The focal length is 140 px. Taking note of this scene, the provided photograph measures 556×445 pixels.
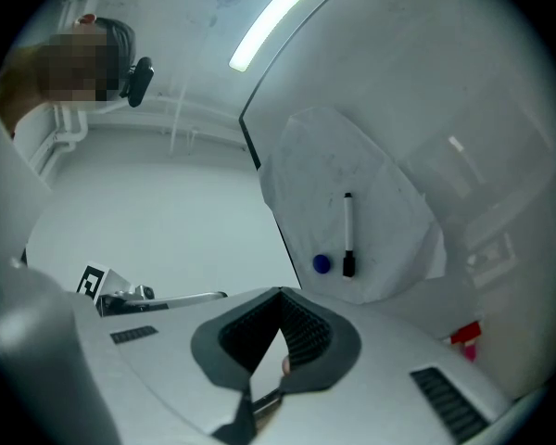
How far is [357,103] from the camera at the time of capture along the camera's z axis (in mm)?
143

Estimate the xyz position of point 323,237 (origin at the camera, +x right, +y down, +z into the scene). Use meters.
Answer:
(0.068, 0.023, 0.203)

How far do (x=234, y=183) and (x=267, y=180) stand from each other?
6.345ft

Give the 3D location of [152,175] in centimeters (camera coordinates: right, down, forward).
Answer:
(-147.2, -54.1, 127.4)

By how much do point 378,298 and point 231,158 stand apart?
2642 mm

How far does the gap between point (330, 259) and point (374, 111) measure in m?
0.211

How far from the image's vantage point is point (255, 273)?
148.8cm

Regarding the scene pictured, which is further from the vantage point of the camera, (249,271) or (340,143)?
(249,271)

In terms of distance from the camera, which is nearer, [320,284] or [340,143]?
[340,143]

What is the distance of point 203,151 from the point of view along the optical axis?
196.4 centimetres

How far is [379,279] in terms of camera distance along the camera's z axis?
140 millimetres

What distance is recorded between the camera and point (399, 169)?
0.118 m

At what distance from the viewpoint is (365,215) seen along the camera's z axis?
0.502 feet

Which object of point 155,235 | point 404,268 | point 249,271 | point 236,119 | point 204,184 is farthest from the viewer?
point 236,119

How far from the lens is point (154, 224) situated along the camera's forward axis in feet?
3.593

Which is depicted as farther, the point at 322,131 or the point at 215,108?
the point at 215,108

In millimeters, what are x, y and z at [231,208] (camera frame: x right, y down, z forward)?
(-608, -186, 1766)

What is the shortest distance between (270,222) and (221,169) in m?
1.130

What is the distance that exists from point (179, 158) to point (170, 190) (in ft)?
1.946

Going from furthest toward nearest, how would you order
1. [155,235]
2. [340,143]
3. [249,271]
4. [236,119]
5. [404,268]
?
[236,119]
[249,271]
[155,235]
[340,143]
[404,268]

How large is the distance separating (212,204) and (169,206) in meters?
0.505

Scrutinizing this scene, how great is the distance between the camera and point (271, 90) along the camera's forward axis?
0.951 ft

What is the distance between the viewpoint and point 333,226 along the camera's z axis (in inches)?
7.48
